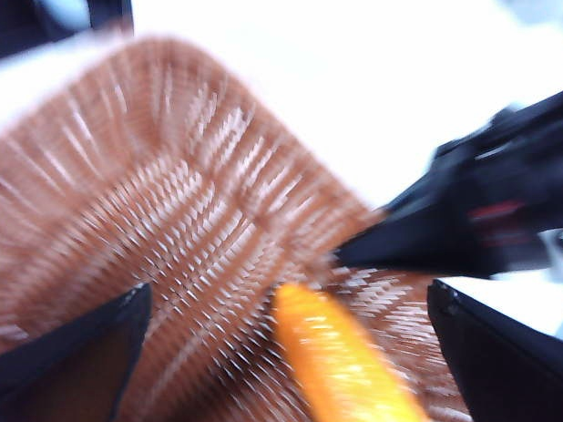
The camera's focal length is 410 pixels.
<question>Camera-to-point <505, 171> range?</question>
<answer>174 mm.</answer>
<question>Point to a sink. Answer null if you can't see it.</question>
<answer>null</answer>
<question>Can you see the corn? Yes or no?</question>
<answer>Yes.</answer>
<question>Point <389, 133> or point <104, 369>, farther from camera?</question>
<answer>Point <389, 133>.</answer>
